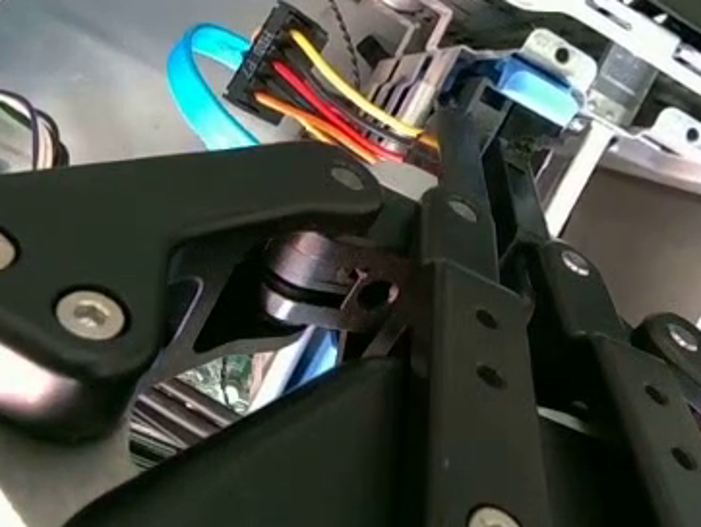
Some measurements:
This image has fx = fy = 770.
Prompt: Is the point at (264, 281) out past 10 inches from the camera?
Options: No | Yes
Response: No

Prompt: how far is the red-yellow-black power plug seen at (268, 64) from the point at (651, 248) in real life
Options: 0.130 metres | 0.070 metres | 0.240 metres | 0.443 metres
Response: 0.130 metres

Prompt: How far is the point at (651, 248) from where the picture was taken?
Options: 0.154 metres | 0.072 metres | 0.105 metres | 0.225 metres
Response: 0.225 metres

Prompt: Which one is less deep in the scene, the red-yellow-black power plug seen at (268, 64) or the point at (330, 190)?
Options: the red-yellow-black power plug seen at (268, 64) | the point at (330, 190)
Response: the point at (330, 190)

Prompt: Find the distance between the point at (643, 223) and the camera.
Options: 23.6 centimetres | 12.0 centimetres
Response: 23.6 centimetres

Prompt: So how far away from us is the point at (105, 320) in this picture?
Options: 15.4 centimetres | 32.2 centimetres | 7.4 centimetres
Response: 7.4 centimetres

